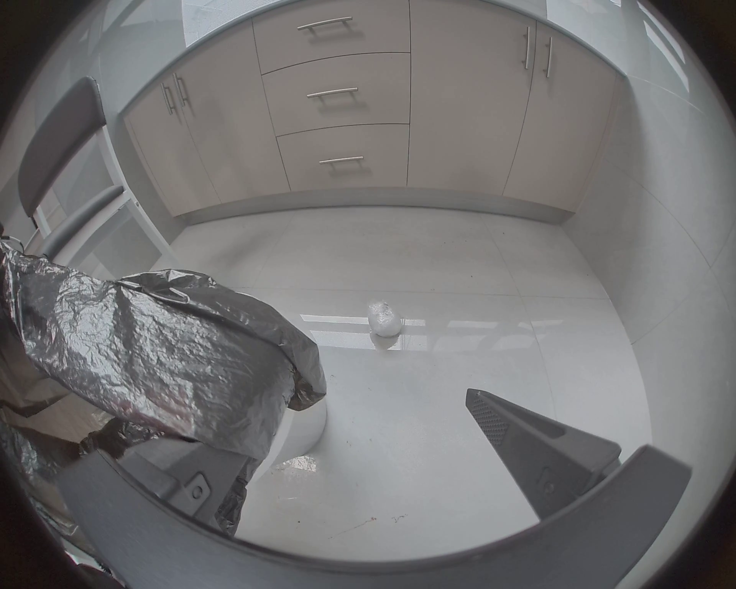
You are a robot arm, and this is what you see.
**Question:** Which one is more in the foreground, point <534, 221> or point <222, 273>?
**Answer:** point <222, 273>

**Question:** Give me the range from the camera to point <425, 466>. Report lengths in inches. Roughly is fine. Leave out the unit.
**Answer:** 11

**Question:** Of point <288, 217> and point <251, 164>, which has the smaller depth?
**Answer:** point <251, 164>

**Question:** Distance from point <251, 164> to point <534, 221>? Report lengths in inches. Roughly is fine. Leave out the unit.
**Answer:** 49

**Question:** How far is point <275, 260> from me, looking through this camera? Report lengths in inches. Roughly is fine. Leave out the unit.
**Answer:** 25

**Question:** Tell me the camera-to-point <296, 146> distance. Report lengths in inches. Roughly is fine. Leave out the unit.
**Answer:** 22

